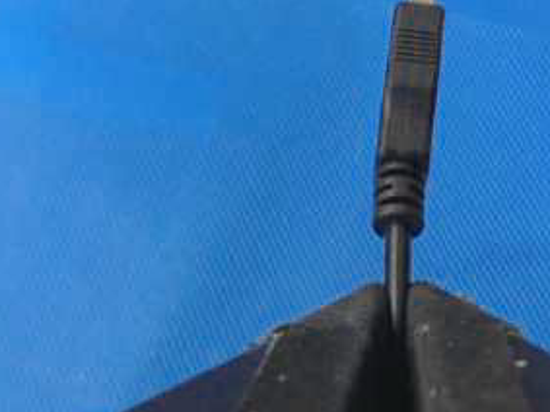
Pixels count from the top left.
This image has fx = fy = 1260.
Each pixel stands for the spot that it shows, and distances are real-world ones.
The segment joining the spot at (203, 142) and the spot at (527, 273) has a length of 7.9 centimetres.
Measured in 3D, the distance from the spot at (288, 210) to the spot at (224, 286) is 2.2 centimetres.
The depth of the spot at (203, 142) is 28.8 centimetres.
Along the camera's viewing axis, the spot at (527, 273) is 26.3 centimetres out.
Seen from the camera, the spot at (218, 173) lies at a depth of 28.3 centimetres.
